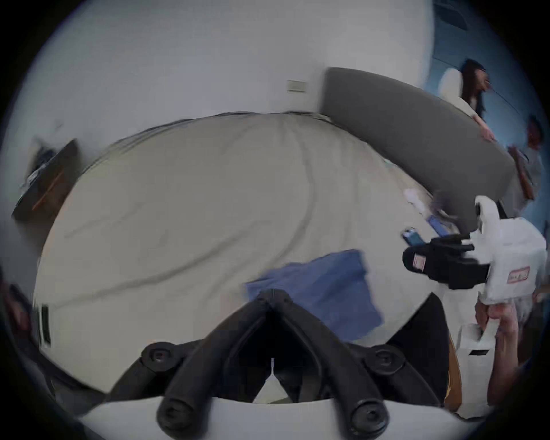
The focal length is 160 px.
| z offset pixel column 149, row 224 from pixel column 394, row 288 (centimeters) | 6 |
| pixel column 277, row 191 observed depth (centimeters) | 50 |
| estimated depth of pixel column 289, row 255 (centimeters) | 36 |
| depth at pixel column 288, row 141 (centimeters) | 78 |
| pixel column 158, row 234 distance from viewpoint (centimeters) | 35 |
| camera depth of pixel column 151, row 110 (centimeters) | 79 |
